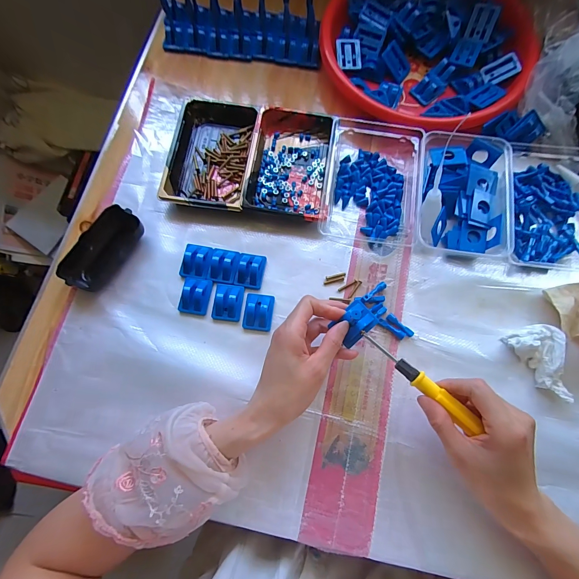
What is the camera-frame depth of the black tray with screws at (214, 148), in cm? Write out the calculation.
Edge pixels: (217, 102), (198, 206)
Actual size across the line of sight ~ 14.4 cm
Size in the image = sqrt((217 - 198)**2 + (206 - 102)**2) = 106 px
Focal length ~ 300 px
Distance = focal length * actual size / size in the image = 300 * 14.4 / 106 = 40.8 cm
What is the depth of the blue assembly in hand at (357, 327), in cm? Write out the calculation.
Edge pixels: (342, 345), (375, 315)
Actual size across the line of sight ~ 4.6 cm
Size in the image = sqrt((375 - 342)**2 + (345 - 315)**2) = 45 px
Distance = focal length * actual size / size in the image = 300 * 4.6 / 45 = 30.7 cm
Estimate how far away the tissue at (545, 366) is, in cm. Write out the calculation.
Edge pixels: (518, 329), (572, 402)
Actual size across the line of sight ~ 10.3 cm
Size in the image = sqrt((572 - 518)**2 + (402 - 329)**2) = 91 px
Distance = focal length * actual size / size in the image = 300 * 10.3 / 91 = 34.0 cm
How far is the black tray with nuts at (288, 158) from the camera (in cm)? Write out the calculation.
Edge pixels: (297, 112), (280, 214)
Actual size across the line of sight ~ 13.8 cm
Size in the image = sqrt((297 - 280)**2 + (214 - 112)**2) = 103 px
Distance = focal length * actual size / size in the image = 300 * 13.8 / 103 = 40.2 cm
